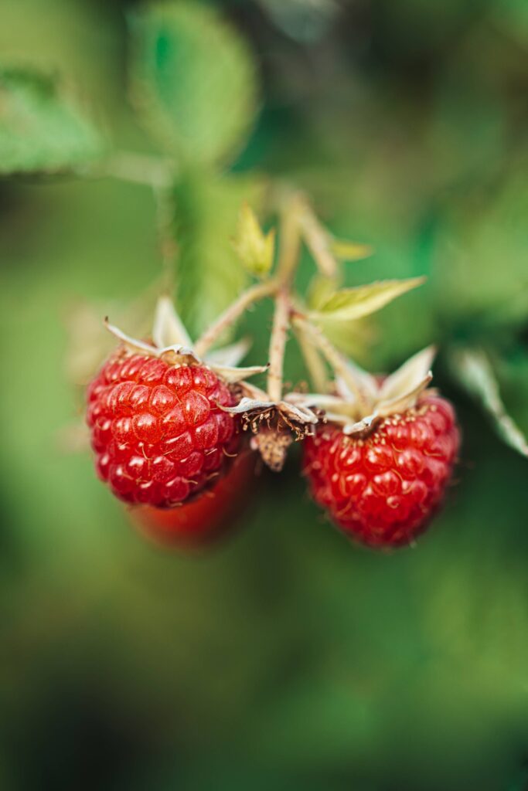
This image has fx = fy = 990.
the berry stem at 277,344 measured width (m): 0.002
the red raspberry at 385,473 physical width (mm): 18
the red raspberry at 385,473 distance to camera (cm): 11.3
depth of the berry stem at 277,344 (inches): 4.4
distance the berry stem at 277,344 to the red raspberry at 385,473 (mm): 19
